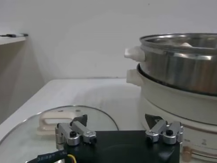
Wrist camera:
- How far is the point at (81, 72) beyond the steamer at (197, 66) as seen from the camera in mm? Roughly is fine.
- 514 millimeters
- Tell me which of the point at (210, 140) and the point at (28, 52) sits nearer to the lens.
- The point at (210, 140)
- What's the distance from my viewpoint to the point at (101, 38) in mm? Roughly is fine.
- 676 millimeters
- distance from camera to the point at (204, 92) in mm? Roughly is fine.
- 230 millimeters
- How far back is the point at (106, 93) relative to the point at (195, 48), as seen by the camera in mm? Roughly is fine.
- 359 millimeters
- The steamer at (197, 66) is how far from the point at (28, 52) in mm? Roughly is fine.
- 742 millimeters
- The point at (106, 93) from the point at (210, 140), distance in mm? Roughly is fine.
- 384 millimeters
